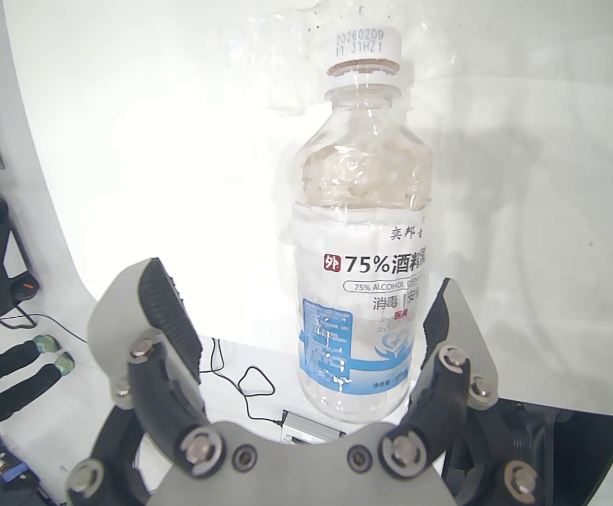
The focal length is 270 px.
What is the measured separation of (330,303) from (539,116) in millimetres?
129

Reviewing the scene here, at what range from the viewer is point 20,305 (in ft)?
5.119

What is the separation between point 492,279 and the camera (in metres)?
0.151

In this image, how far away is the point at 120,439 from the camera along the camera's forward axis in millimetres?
66

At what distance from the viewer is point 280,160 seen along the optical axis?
0.547 ft

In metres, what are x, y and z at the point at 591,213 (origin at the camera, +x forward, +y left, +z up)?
(0.126, -0.141, 0.020)

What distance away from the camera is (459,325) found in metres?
0.096

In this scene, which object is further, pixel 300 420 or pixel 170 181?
pixel 300 420

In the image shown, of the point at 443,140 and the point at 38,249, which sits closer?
the point at 443,140

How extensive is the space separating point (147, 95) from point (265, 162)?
0.094 m

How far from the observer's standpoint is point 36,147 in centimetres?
23.1

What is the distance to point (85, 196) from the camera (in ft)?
0.760

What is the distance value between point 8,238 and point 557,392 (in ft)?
6.577

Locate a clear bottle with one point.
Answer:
[362, 239]

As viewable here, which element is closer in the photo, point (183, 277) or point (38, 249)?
point (183, 277)

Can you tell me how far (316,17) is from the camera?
13.5cm

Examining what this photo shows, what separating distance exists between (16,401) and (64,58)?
2059mm

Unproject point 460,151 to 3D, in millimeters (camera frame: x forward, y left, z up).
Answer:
(136, -77, 51)
